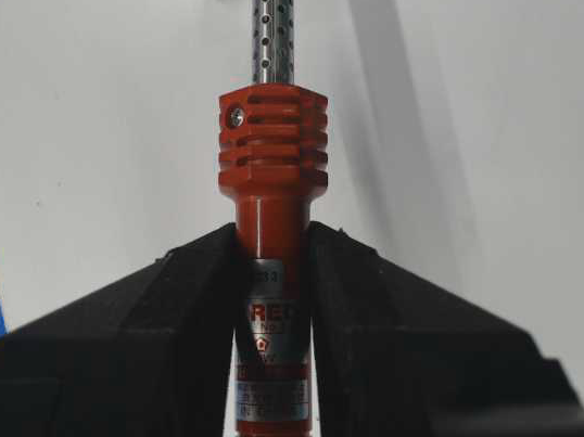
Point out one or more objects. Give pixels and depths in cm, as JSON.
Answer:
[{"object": "soldering iron", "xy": [271, 278], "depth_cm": 14.6}]

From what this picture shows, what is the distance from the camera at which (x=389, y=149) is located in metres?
0.207

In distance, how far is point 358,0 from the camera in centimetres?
20.6

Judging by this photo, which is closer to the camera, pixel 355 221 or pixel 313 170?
pixel 313 170

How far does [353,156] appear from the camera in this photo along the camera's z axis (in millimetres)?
208

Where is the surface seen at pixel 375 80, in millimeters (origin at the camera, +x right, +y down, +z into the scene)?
(24, -40, 206)

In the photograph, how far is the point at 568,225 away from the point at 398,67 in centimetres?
6.7

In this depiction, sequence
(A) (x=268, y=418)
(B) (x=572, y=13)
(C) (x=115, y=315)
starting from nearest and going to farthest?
(C) (x=115, y=315), (A) (x=268, y=418), (B) (x=572, y=13)

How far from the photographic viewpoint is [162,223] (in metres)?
0.211

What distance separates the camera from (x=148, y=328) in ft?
0.281

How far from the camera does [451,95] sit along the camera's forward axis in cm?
20.6

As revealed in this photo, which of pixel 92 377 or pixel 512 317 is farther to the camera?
pixel 512 317

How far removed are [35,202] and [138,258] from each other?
36 millimetres

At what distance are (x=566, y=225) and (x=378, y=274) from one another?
0.385 ft

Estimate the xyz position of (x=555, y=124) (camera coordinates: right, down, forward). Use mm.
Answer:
(76, -27, 205)

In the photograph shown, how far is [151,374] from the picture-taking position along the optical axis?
7.3cm

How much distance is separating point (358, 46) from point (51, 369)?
0.154 m

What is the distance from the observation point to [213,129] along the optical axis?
20.9 cm
